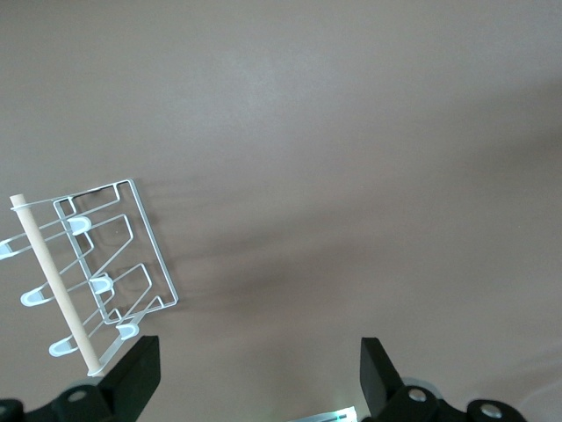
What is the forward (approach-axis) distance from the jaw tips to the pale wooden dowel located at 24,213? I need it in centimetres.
22.3 cm

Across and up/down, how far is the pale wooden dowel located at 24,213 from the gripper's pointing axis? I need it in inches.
Left: 11.2 in, then up: 1.8 in

